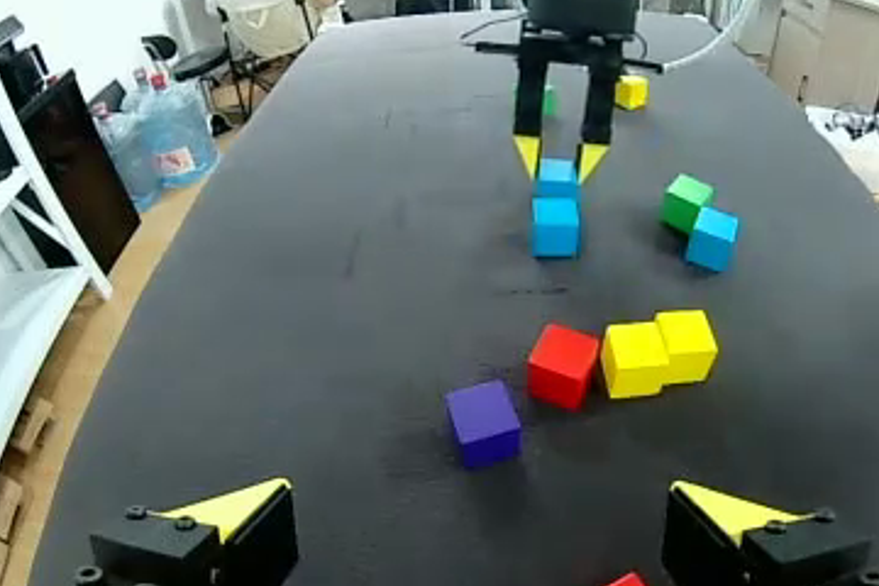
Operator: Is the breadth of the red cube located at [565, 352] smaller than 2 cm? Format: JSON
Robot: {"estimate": false}
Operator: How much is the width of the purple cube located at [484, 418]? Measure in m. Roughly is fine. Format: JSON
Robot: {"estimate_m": 0.03}
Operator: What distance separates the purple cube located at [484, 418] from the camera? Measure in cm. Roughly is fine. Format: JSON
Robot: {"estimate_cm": 25}
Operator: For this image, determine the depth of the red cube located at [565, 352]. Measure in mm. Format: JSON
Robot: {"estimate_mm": 270}
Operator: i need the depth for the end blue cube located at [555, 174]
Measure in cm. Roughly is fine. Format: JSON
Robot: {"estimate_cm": 38}
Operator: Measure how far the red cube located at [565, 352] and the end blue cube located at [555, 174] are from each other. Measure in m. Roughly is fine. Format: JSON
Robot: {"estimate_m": 0.16}
